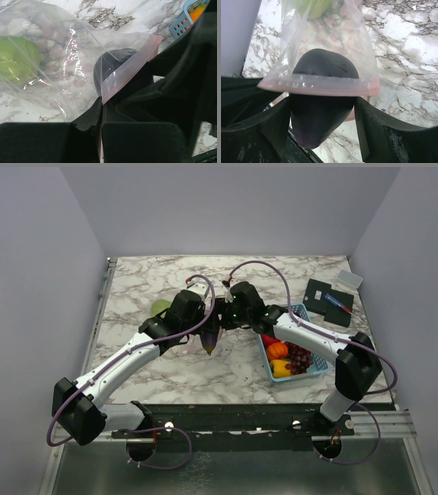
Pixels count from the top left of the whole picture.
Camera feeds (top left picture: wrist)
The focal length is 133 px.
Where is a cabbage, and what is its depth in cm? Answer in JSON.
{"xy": [17, 63], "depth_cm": 30.0}
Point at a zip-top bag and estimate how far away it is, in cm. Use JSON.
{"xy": [61, 47], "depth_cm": 32.5}
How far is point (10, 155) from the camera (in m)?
0.028
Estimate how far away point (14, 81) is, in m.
0.305
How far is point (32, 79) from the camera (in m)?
0.316
